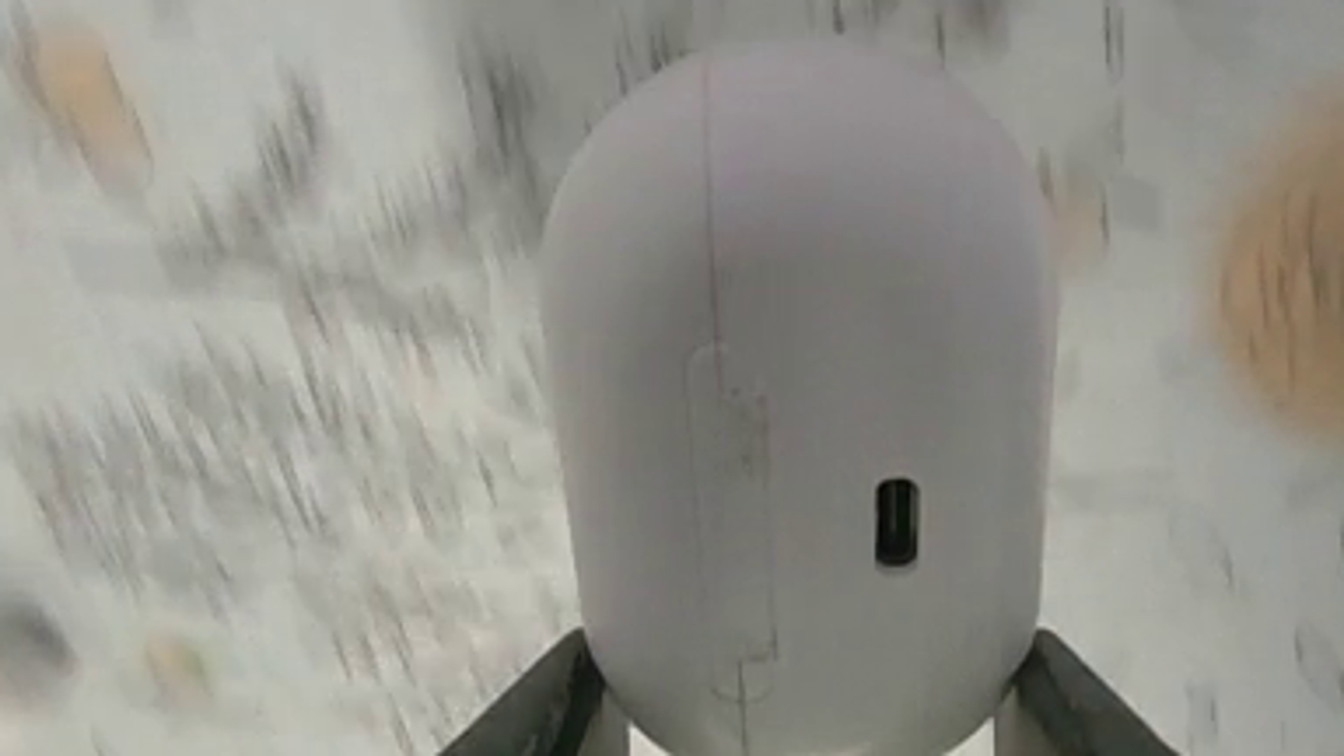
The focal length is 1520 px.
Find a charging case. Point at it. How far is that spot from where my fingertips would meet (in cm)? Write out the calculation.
Where the fingertips would meet: pixel (811, 658), depth ~ 14.9 cm
Charging case: pixel (799, 225), depth ~ 10.8 cm
Forward = object depth - fingertip depth = 10.8 - 14.9 = -4.1 cm
Right of the fingertips ~ -0.1 cm
Down from the fingertips ~ -3.6 cm
Straight-line distance = sqrt(forward**2 + right**2 + down**2) = sqrt((-4.1)**2 + (-0.1)**2 + (-3.6)**2) = 5.5 cm
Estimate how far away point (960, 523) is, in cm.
12.0
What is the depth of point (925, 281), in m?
0.11
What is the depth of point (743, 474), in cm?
11.6
